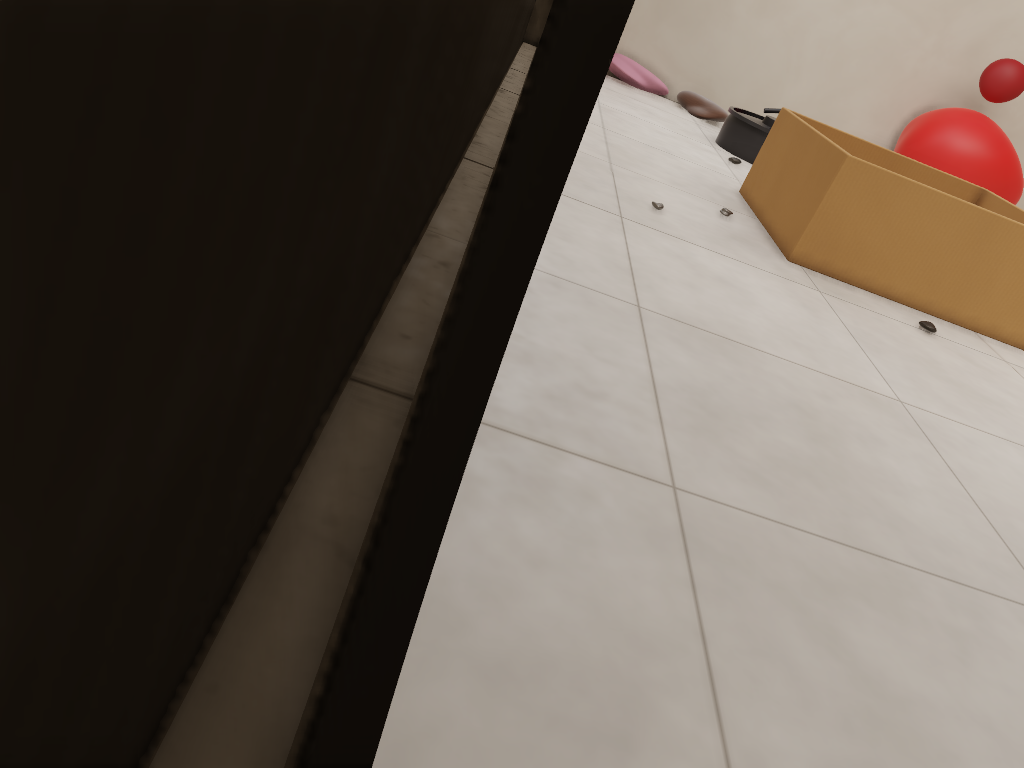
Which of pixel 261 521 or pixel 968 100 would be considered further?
pixel 968 100

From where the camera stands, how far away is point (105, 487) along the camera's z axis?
0.743 ft

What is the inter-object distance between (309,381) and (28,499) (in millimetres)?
386

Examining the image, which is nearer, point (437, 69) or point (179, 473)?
point (179, 473)

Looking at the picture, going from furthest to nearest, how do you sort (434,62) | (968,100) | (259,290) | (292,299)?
(968,100)
(434,62)
(292,299)
(259,290)

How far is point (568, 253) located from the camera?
54.56 inches

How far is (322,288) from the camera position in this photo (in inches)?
18.98

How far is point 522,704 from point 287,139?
418 mm

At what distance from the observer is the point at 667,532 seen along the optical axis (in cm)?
77.5

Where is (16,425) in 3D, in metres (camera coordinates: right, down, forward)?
(-0.106, 0.009, 0.163)

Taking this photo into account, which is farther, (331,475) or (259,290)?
(331,475)

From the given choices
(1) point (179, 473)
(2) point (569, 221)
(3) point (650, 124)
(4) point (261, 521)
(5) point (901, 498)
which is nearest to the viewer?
(1) point (179, 473)

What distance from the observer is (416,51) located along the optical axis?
533mm

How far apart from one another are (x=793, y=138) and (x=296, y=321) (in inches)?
80.77

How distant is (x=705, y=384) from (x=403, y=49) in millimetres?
754

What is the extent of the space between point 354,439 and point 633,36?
3617 millimetres

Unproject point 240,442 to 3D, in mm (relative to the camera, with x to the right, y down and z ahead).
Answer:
(-141, 30, 395)

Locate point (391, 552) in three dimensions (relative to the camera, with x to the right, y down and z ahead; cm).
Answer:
(-0.8, 1.1, 5.2)

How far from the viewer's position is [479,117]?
74.78 inches

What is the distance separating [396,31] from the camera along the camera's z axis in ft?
1.427

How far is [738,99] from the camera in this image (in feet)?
12.785

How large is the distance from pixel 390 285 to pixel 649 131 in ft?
7.076

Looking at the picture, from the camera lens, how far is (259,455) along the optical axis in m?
0.462
